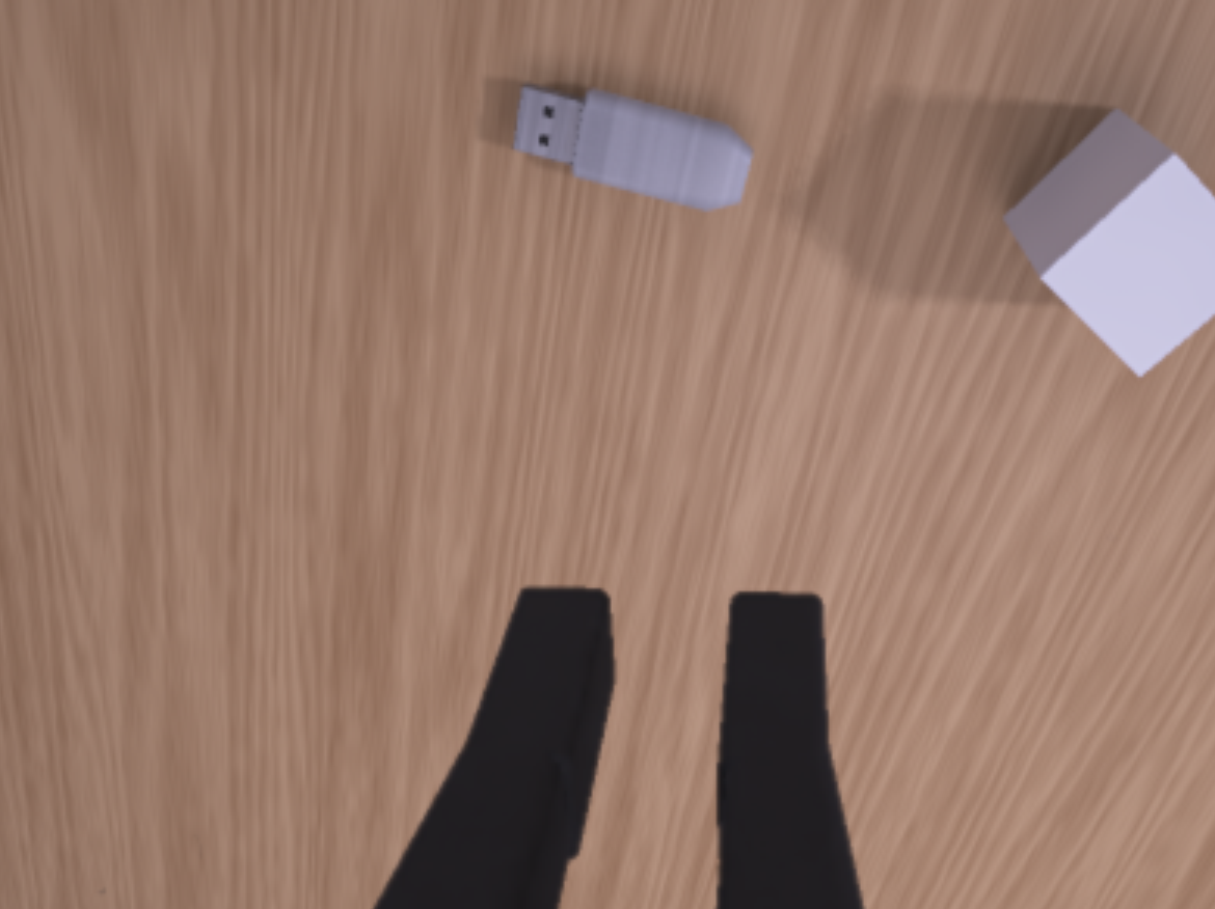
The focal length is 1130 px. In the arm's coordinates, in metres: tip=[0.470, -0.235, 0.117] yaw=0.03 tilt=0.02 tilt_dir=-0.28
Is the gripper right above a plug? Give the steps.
Plug: pixel (633, 144)
Spot straight below the gripper: (717, 223)
Offset right in the image ≈ -0.015 m
Offset up in the image ≈ 0.017 m
Image right, in the arm's axes = (cos(yaw), sin(yaw)) = (cos(0.03), sin(0.03)) = (1.000, 0.030)
Image up, in the arm's axes = (-sin(yaw), cos(yaw)) = (-0.030, 1.000)
Move = offset right × image right + offset up × image up = -0.015 × (1.000, 0.030) + 0.017 × (-0.030, 1.000) = (-0.016, 0.017) m
New position = tip + move = (0.470, -0.235) + (-0.016, 0.017) = (0.454, -0.218) m
Length of the move = √((-0.016)² + 0.017²) = 0.023 m
Lined up (within 0.02 m)? 0.023 ≥ 0.02, so no
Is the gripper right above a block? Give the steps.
Block: pixel (1135, 241)
Spot straight below the gripper: (717, 223)
Offset right in the image ≈ 0.073 m
Offset up in the image ≈ 0.008 m
Image right, in the arm's axes = (cos(yaw), sin(yaw)) = (cos(0.03), sin(0.03)) = (1.000, 0.030)
Image up, in the arm's axes = (-sin(yaw), cos(yaw)) = (-0.030, 1.000)
Move = offset right × image right + offset up × image up = 0.073 × (1.000, 0.030) + 0.008 × (-0.030, 1.000) = (0.073, 0.010) m
New position = tip + move = (0.470, -0.235) + (0.073, 0.010) = (0.543, -0.225) m
Length of the move = √(0.073² + 0.010²) = 0.074 m
Lined up (within 0.02 m)? 0.074 ≥ 0.02, so no
